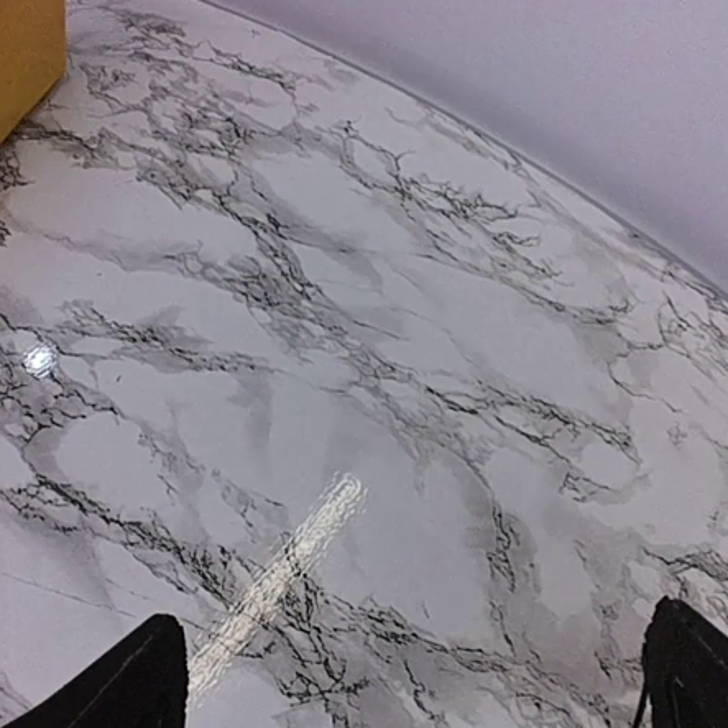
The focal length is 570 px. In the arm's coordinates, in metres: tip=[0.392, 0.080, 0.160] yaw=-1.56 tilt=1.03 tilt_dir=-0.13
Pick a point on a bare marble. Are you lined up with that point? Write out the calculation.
Bare marble: pixel (316, 383)
Where the gripper would land if lowered straight down: (329, 667)
Offset right in the picture ≈ -0.013 m
Offset up in the picture ≈ 0.139 m
Picture right, in the arm's axes = (cos(yaw), sin(yaw)) = (cos(-1.56), sin(-1.56)) = (0.011, -1.000)
Picture up, in the arm's axes = (-sin(yaw), cos(yaw)) = (1.000, 0.011)
Move = offset right · picture right + offset up · picture up = -0.013 · (0.011, -1.000) + 0.139 · (1.000, 0.011) = (0.139, 0.015) m
Goal = tip + move = (0.392, 0.080) + (0.139, 0.015) = (0.531, 0.095) m
Length of the move = √(0.139² + 0.015²) = 0.140 m
Lined up (within 0.02 m)? 0.140 ≥ 0.02, so no
